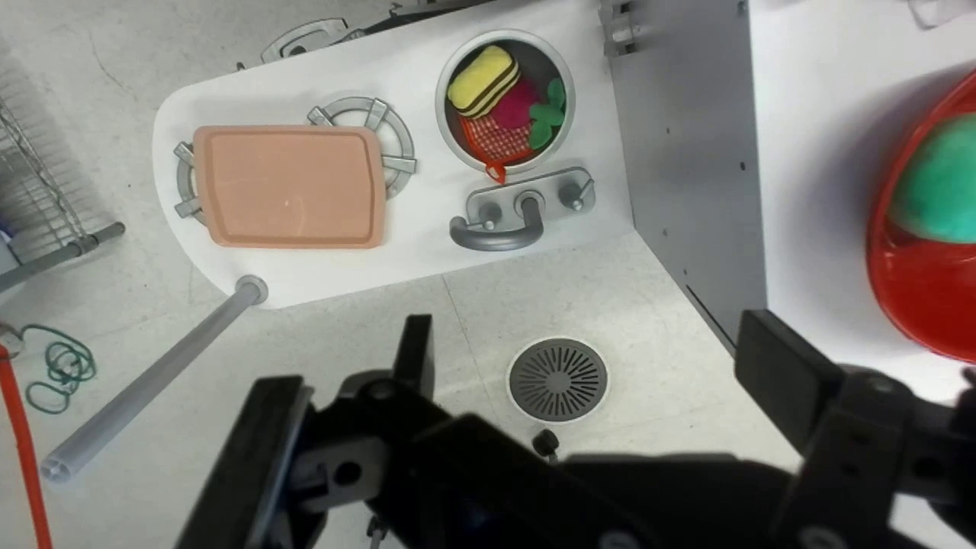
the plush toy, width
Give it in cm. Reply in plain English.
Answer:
It's about 5.3 cm across.
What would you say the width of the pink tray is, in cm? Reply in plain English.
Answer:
15.0 cm
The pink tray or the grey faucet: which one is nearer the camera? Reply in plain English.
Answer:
The grey faucet is nearer the lens.
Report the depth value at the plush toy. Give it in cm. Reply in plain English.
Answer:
About 64.2 cm.
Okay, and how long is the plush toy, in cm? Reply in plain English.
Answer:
Roughly 8.5 cm.
